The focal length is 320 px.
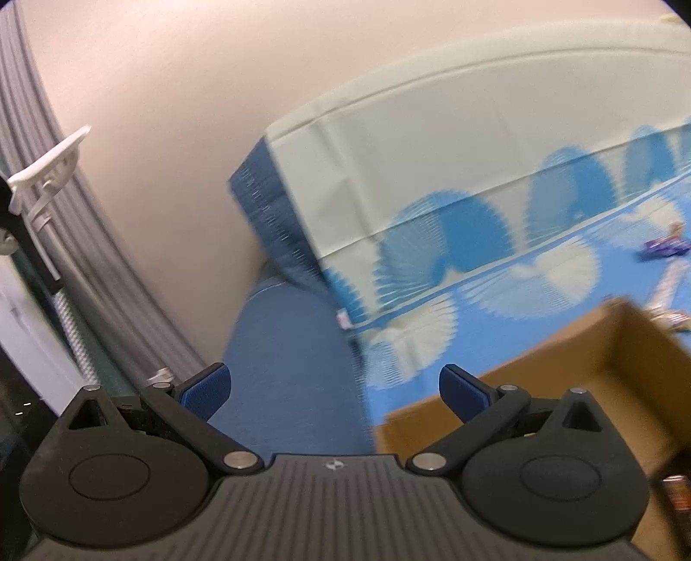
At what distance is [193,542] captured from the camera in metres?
0.04

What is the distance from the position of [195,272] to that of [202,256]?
0.164ft

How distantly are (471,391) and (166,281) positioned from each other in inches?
33.61

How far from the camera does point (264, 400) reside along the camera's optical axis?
0.32 m

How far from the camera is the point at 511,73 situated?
0.41 meters

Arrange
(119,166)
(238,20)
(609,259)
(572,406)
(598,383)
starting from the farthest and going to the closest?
(119,166), (238,20), (609,259), (598,383), (572,406)

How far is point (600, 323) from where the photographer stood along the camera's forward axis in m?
0.23

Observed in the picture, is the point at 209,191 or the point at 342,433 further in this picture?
the point at 209,191

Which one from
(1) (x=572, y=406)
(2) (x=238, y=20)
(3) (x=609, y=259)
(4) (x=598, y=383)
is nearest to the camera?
(1) (x=572, y=406)

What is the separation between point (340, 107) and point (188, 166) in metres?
0.39

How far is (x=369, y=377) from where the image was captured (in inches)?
19.47

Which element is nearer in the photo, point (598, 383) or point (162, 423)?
point (162, 423)

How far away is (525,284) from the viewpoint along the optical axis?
1.575 feet

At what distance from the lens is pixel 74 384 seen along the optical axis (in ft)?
2.05

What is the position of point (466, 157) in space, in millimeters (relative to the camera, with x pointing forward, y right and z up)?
(470, 214, 217)

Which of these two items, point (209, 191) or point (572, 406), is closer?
point (572, 406)

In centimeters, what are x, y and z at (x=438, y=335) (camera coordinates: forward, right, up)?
(49.9, 16.3, -7.6)

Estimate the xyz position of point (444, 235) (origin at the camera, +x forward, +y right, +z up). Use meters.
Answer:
(0.512, 0.179, 0.089)

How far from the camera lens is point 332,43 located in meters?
0.52

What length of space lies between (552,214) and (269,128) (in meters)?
0.54

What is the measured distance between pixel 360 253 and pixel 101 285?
58.7 centimetres

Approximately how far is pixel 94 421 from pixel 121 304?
715 millimetres

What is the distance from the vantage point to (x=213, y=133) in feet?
2.01
